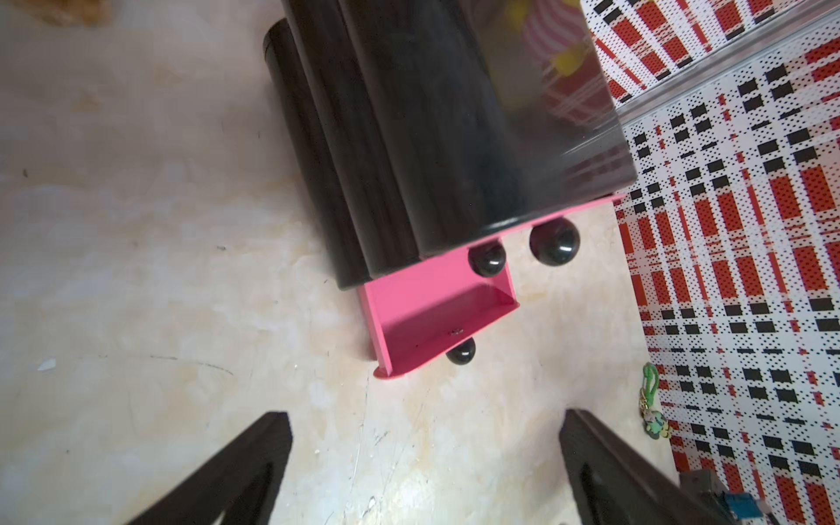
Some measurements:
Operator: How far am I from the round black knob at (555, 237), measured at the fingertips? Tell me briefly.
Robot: roughly 13 cm
